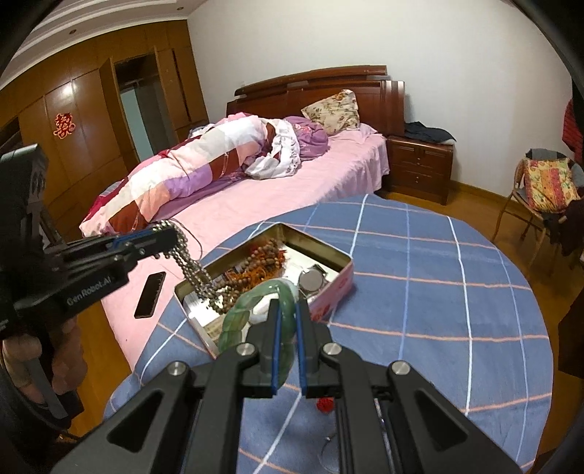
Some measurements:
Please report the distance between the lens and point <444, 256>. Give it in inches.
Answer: approx. 11.4 in
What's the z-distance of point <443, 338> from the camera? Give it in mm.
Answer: approx. 199 mm
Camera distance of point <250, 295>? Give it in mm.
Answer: approx. 128 mm
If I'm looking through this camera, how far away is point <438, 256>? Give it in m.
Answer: approx. 0.292 m
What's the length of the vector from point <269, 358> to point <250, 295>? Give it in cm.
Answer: approx. 5.6 cm
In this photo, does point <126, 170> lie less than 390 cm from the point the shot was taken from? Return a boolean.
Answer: true
